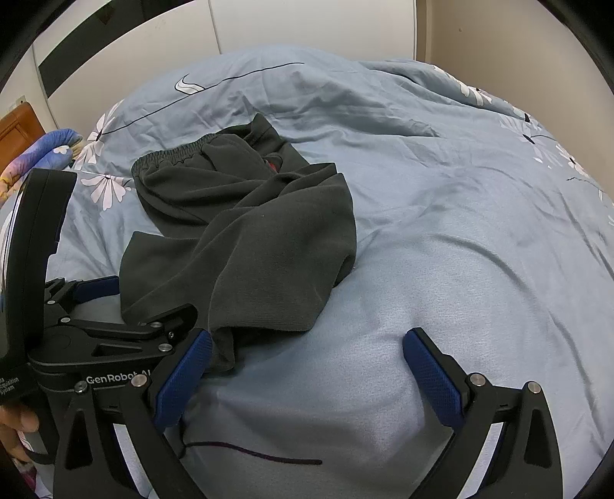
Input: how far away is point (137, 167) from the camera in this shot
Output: 28.6 cm, roughly.
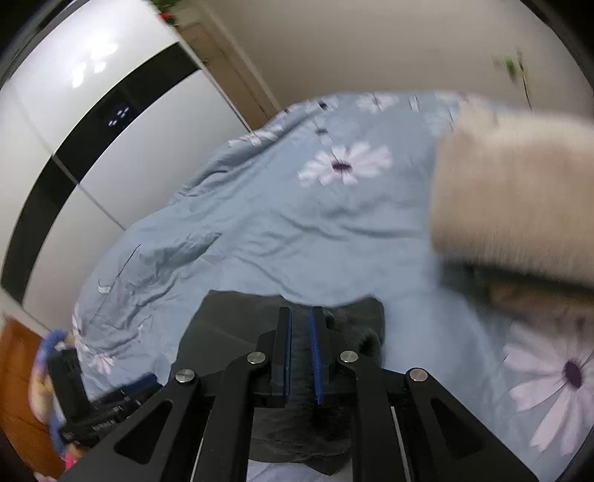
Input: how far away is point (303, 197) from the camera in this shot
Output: 37.9 cm, roughly.
